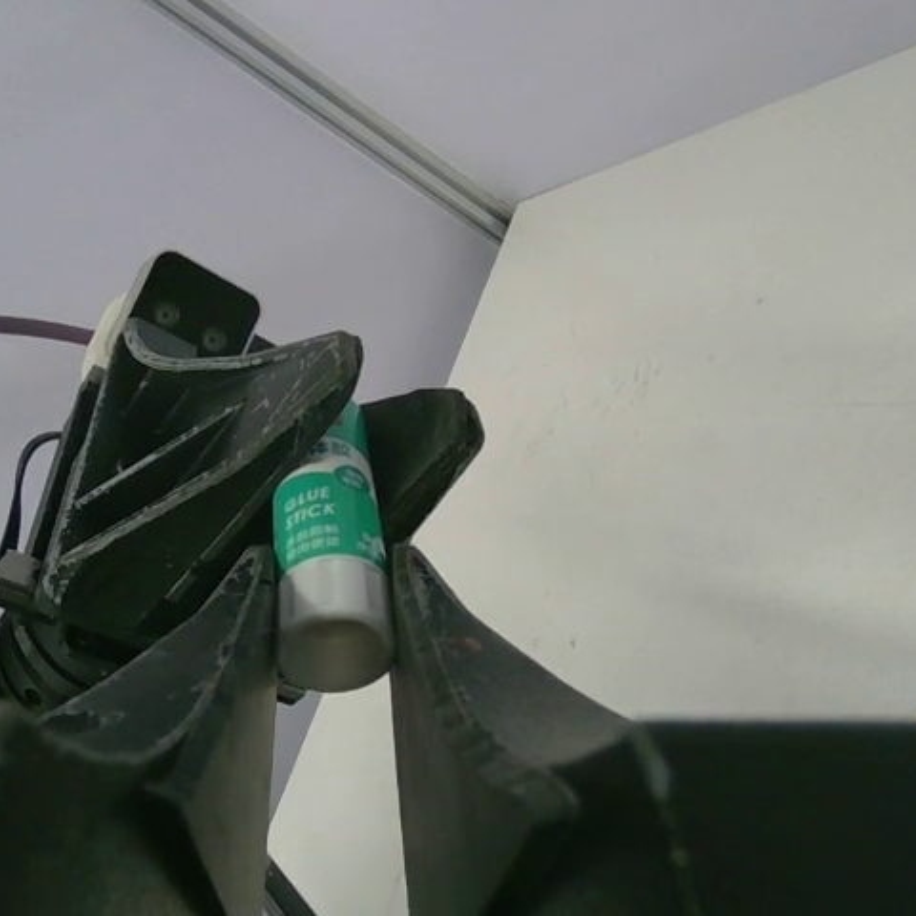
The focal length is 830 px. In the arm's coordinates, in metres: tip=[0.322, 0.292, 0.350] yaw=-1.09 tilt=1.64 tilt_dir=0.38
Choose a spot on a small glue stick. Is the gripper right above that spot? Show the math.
Small glue stick: at (331, 533)
Going straight down, the gripper lands: right of the picture
Gap right in the picture: about 0.008 m, after correcting for the viewing angle (in raw pixels, the point is left of the landing spot)
Gap up in the picture: about -0.002 m
Picture right, in the arm's axes = (cos(yaw), sin(yaw)) = (cos(-1.09), sin(-1.09)) = (0.462, -0.887)
Picture up, in the arm's axes = (-sin(yaw), cos(yaw)) = (0.887, 0.462)
Move = gap right * picture right + gap up * picture up = 0.008 * (0.462, -0.887) + (-0.002) * (0.887, 0.462) = (0.002, -0.008) m
Goal = tip + move = (0.322, 0.292) + (0.002, -0.008) = (0.324, 0.284) m
Distance to move = sqrt(0.002^2 + (-0.008)^2) = 0.008 m
Lined up (within 0.02 m)? 0.008 < 0.02, so yes
